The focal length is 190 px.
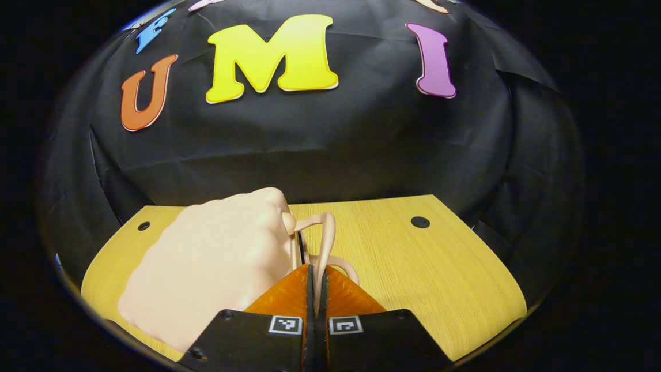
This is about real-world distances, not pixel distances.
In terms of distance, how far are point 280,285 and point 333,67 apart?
1.466ft

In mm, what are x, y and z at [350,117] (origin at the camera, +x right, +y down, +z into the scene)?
(47, -180, 395)

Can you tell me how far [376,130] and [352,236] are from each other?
284 millimetres

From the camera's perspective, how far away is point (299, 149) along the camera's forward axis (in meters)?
0.41

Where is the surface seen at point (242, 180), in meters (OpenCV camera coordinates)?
(-0.227, -0.018, 0.435)

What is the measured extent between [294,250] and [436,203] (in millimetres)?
465

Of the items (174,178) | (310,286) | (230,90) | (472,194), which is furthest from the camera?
(472,194)

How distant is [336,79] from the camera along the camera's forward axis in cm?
34.6

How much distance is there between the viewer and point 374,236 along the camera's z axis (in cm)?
36.3

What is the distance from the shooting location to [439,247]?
1.043 ft

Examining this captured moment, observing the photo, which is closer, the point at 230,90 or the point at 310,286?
the point at 310,286

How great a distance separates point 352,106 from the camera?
0.38m

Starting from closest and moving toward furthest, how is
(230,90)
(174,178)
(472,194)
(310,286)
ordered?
(310,286) → (230,90) → (174,178) → (472,194)

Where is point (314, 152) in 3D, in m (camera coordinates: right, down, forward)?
(-0.036, -0.090, 0.423)

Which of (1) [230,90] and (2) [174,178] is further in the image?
(2) [174,178]

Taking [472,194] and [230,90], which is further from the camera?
[472,194]

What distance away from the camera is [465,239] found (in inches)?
12.90

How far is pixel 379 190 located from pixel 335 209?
0.456 ft

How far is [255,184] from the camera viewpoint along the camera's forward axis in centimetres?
44.6

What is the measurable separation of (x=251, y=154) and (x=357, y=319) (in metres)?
0.43

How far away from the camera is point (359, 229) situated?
15.10 inches

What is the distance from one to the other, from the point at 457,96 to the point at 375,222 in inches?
19.13

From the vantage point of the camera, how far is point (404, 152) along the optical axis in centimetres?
45.4
